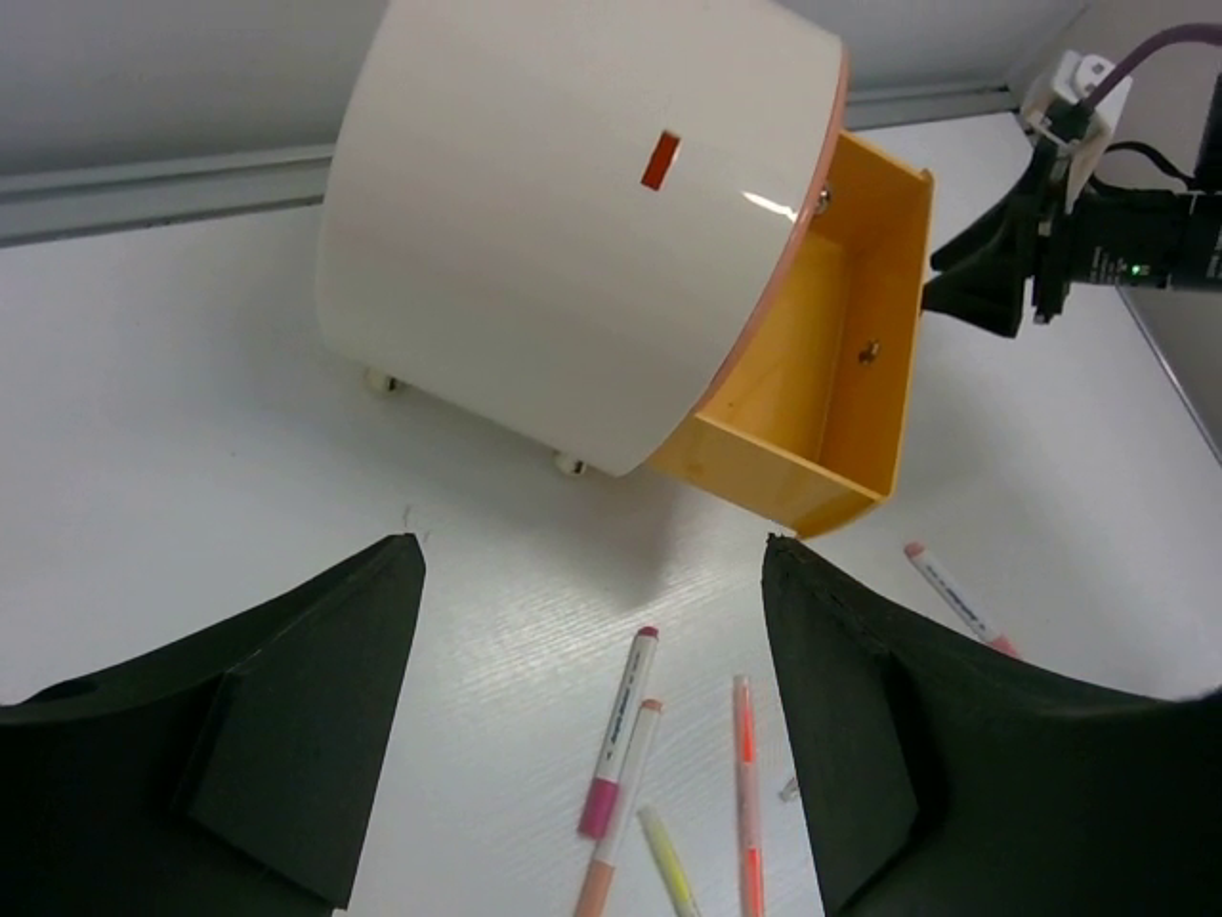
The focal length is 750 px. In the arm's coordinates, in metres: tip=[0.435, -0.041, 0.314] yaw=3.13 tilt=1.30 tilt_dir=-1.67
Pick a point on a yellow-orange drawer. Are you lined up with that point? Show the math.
Yellow-orange drawer: pixel (808, 381)
Going straight down, the gripper lands at: (438, 704)
Gap right in the picture ≈ 0.193 m
Gap up in the picture ≈ 0.180 m
Picture right, in the arm's axes = (cos(yaw), sin(yaw)) = (cos(3.13), sin(3.13)) = (-1.000, 0.012)
Picture up, in the arm's axes = (-sin(yaw), cos(yaw)) = (-0.012, -1.000)
Move = gap right · picture right + gap up · picture up = 0.193 · (-1.000, 0.012) + 0.180 · (-0.012, -1.000) = (-0.195, -0.178) m
Target = tip + move = (0.435, -0.041) + (-0.195, -0.178) = (0.240, -0.219) m
Distance to move = √((-0.195)² + (-0.178)²) = 0.264 m
Lined up (within 0.02 m)? 0.264 ≥ 0.02, so no
